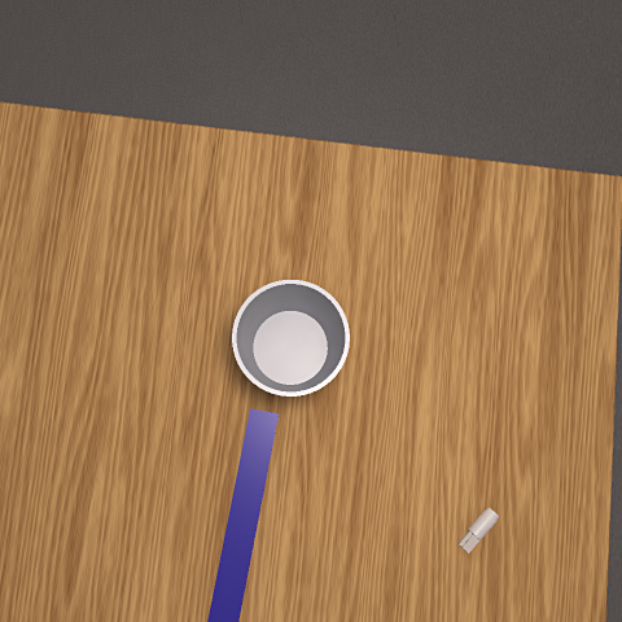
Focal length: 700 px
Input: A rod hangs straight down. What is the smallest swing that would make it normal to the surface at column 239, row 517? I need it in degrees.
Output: 0
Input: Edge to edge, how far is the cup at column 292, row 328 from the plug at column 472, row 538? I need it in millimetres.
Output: 186
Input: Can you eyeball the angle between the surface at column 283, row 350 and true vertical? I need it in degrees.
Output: 90
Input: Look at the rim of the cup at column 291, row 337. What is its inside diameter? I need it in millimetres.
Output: 84
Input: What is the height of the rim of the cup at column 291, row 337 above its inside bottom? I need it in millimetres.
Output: 90
